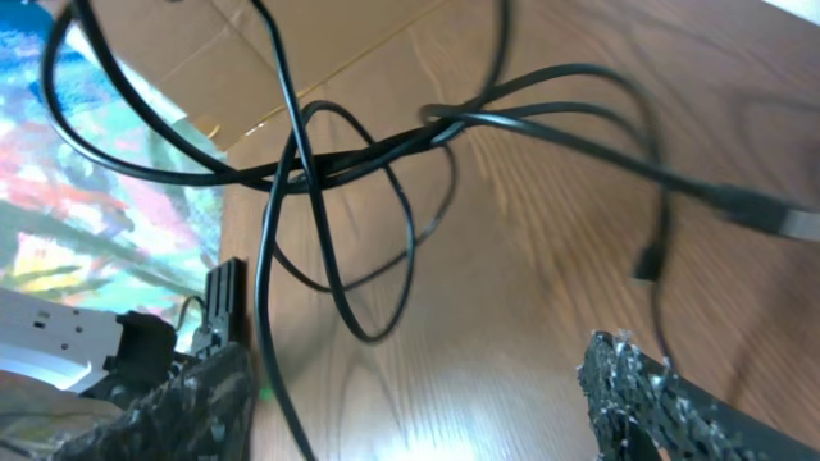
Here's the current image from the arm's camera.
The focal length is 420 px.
jaw tip to the white power strip distance - 41 cm
